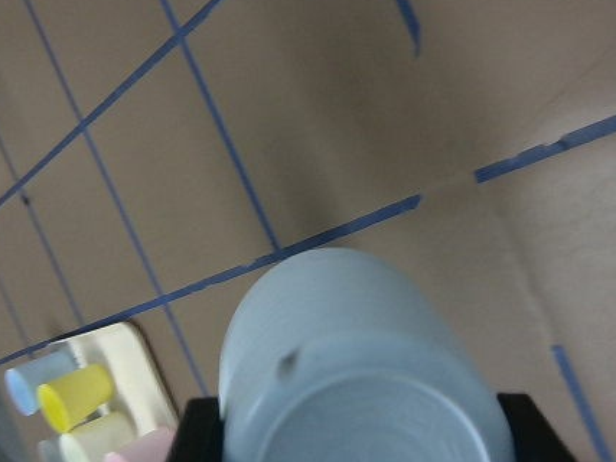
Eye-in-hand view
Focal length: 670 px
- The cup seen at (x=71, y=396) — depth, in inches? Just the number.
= 37
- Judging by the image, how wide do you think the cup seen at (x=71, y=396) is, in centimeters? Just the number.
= 7
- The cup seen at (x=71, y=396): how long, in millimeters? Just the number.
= 107
